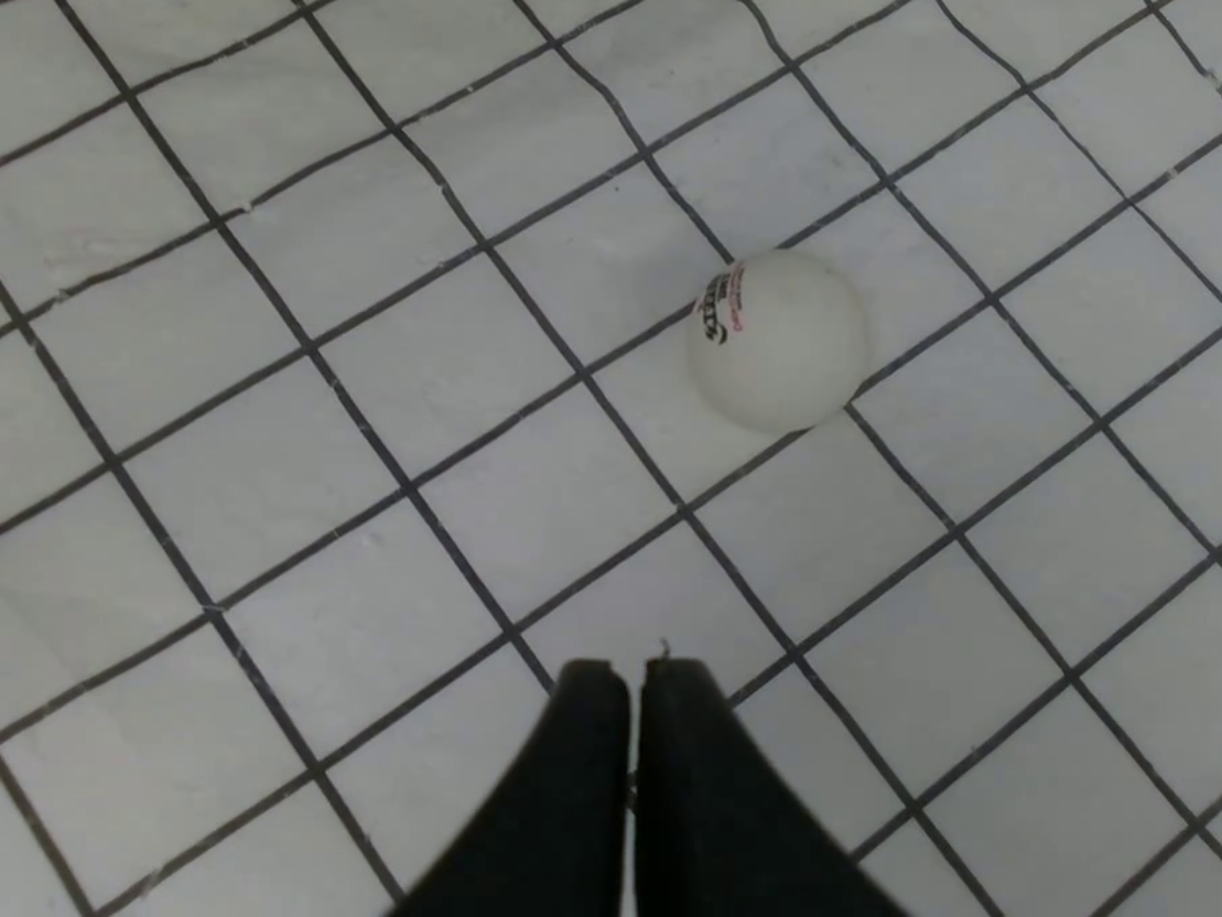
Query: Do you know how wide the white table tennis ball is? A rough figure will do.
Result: 39 mm
